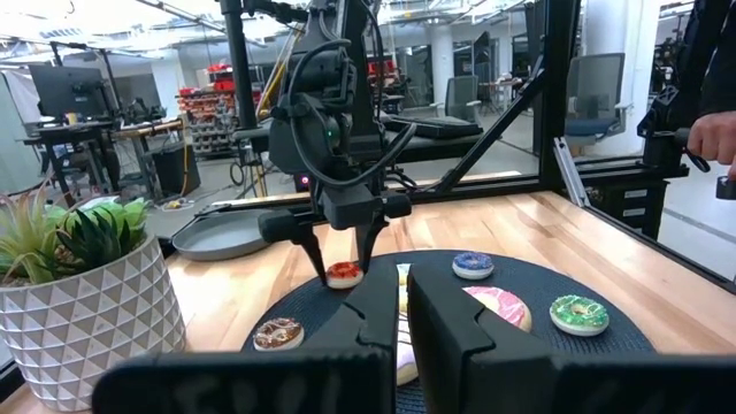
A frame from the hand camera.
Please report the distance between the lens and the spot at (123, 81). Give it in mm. Around 4415 mm
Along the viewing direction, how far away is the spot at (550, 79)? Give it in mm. Around 696 mm
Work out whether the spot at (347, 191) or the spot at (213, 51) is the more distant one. The spot at (213, 51)
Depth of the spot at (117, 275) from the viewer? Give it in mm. Around 319 mm
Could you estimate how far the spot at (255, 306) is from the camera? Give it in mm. Around 474 mm
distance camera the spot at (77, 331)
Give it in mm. Around 309 mm
